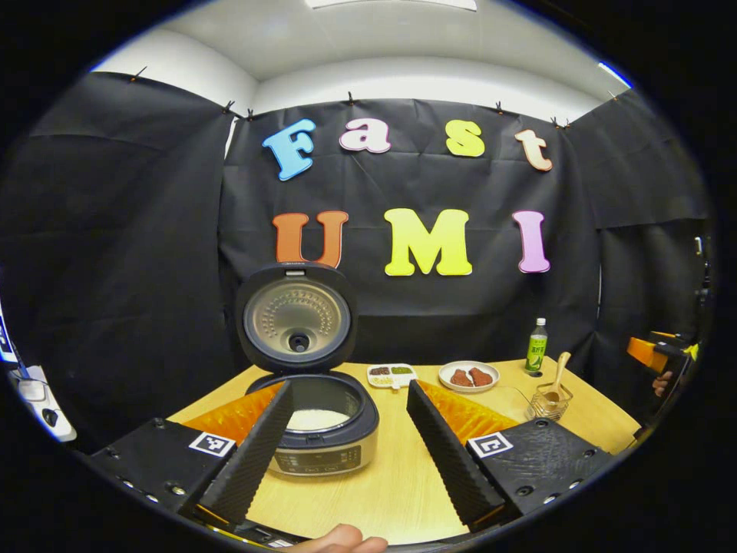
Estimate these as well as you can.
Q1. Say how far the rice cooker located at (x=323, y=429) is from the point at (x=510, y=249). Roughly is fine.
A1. The distance is about 91 cm.

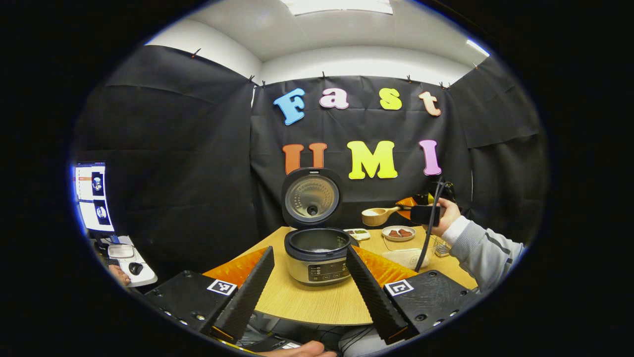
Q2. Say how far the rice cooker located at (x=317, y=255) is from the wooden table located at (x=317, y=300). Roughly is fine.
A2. The distance is about 16 cm.

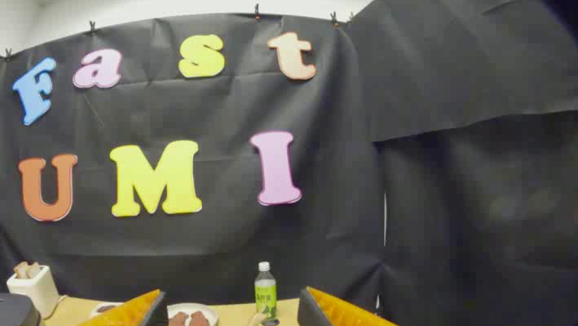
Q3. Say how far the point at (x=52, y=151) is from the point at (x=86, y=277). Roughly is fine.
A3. The distance is about 64 cm.

